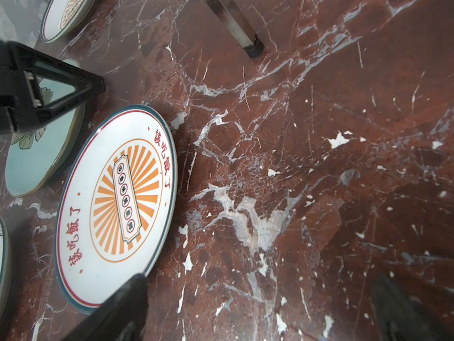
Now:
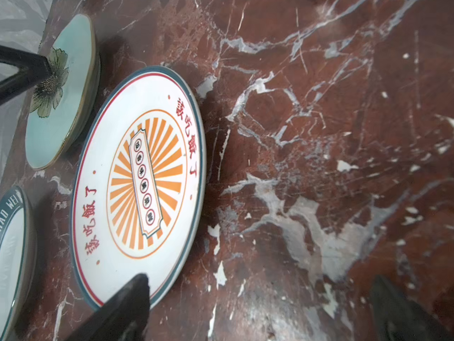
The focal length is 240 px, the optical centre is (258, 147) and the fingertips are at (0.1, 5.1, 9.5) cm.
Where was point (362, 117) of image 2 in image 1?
[282, 140]
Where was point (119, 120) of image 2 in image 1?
[103, 148]
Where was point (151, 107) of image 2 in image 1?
[132, 137]
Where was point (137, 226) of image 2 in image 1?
[119, 235]
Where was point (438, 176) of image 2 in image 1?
[323, 174]
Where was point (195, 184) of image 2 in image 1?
[169, 194]
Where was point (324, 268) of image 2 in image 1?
[259, 243]
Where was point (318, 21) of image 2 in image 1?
[256, 76]
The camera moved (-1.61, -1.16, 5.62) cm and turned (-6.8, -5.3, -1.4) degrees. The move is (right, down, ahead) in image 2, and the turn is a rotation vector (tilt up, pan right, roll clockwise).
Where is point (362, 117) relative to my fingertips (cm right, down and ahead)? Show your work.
Same point in image 1: (282, 140)
Lens distortion: small
Without the rotation = (282, 140) rotated by (6.8, 5.3, 1.4) degrees = (306, 112)
Parallax in x = 306 - 362 = -56 px
Pixels from centre = 306 - 258 = 48 px
Depth = (focal length * move right - pixels from centre * move ahead) / parallax = (240 * (-1.61) - 48 * 5.62) / (-56) = (-386.4 - 269.76) / (-56) = -656.16 / (-56) = 11.7 cm
Right of the camera = (x - centre x) * depth / focal length = (362 - 258) * 11.7 / 240 = 5.1 cm
Down from the camera = (y - centre y) * depth / focal length = (117 - 147) * 11.7 / 240 = -1.5 cm
From the fingertips = (right, down, depth) - fingertips = (5.1, -1.5, 11.7) - (0.1, 5.1, 9.5) = (5.0, -6.6, 2.2) cm
Between the fingers? no
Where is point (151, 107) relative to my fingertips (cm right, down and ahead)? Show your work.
Same point in image 1: (132, 137)
Lens distortion: small
Without the rotation = (132, 137) rotated by (6.8, 5.3, 1.4) degrees = (158, 106)
Parallax in x = 158 - 151 = 7 px, too small to triangulate
Depth ~ 21.2 cm
Right of the camera ~ -9.5 cm
Down from the camera ~ -3.3 cm
From the fingertips = (right, down, depth) - fingertips = (-9.5, -3.3, 21.2) - (0.1, 5.1, 9.5) = (-9.6, -8.4, 11.7) cm
Between the fingers? no
